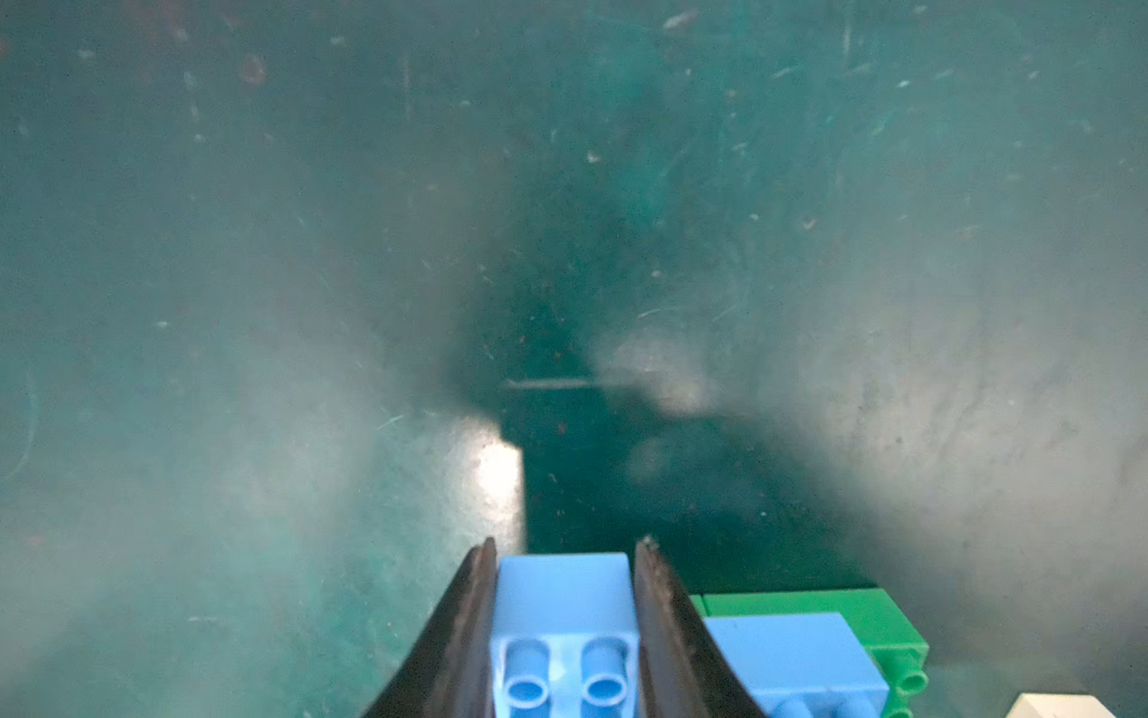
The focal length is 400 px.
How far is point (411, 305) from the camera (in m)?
0.10
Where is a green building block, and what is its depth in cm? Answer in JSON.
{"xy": [891, 639], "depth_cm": 12.2}
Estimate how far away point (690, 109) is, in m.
0.09
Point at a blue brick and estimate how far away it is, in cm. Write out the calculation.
Location: (564, 634)
Edge pixels: (491, 635), (637, 635)
Size in the image = 637 − 491 = 146 px
Actual size ≈ 2.9 cm
Depth = focal length × actual size ÷ size in the image = 400 × 2.9 ÷ 146 = 7.9 cm
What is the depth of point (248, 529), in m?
0.12
